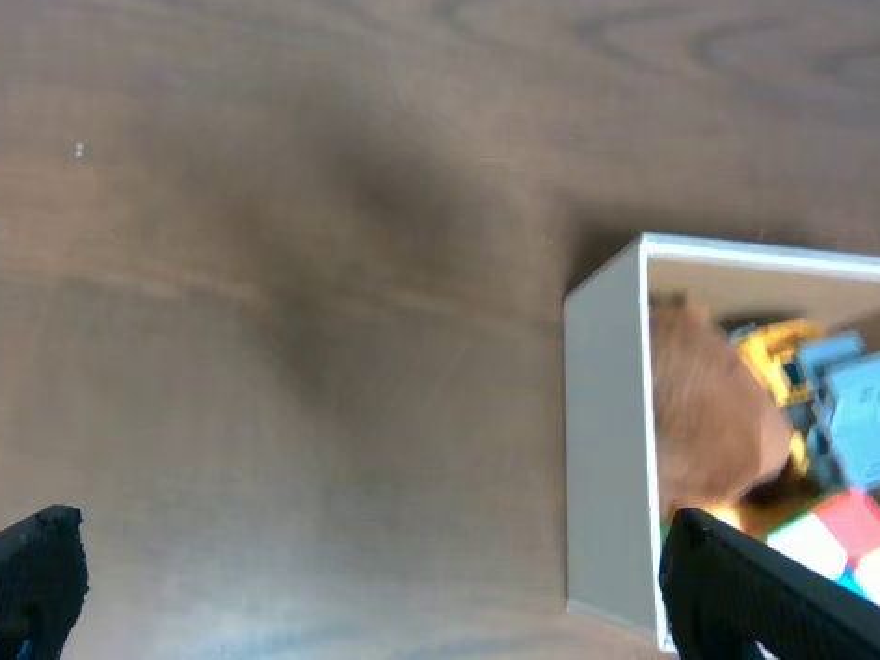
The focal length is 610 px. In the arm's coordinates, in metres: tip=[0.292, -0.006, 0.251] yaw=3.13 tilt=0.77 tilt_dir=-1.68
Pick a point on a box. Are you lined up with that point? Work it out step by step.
Box: pixel (875, 296)
Where the gripper would land if lowered straight down: (321, 524)
Error right in the image ≈ 0.303 m
Error up in the image ≈ 0.124 m
Image right, in the arm's axes = (cos(yaw), sin(yaw)) = (cos(3.13), sin(3.13)) = (-1.000, 0.012)
Image up, in the arm's axes = (-sin(yaw), cos(yaw)) = (-0.012, -1.000)
Move = error right * image right + error up * image up = 0.303 * (-1.000, 0.012) + 0.124 * (-0.012, -1.000) = (-0.304, -0.120) m
New position = tip + move = (0.292, -0.006) + (-0.304, -0.120) = (-0.012, -0.126) m
Length of the move = sqrt((-0.304)^2 + (-0.120)^2) = 0.327 m
Lined up (within 0.02 m)? 0.327 >= 0.02, so no
